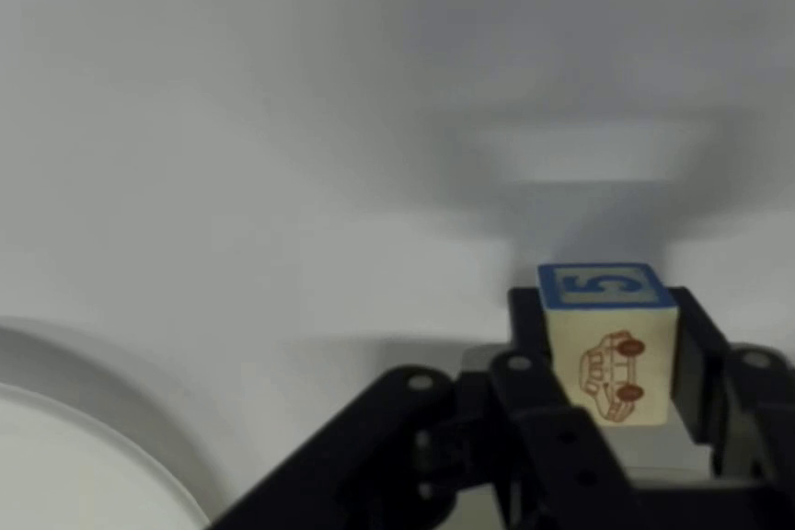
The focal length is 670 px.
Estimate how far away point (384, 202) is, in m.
0.17
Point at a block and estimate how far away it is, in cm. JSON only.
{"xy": [609, 307], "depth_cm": 15.0}
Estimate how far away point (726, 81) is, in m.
0.16
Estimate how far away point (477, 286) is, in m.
0.18
